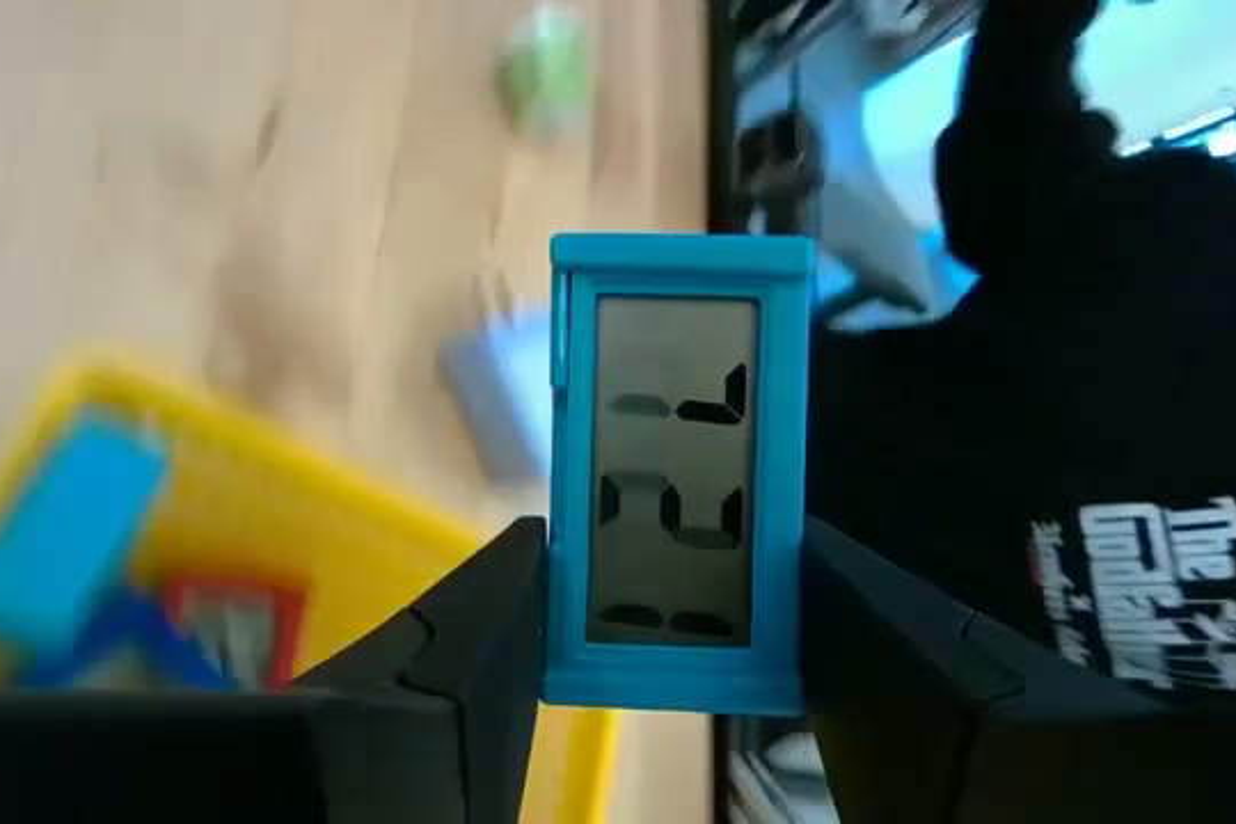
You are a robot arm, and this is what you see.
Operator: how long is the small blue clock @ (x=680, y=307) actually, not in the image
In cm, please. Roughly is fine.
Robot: around 6 cm
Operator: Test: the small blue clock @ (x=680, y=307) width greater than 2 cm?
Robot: Yes.
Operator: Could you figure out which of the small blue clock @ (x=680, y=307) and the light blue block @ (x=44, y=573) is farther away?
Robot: The light blue block is more distant.
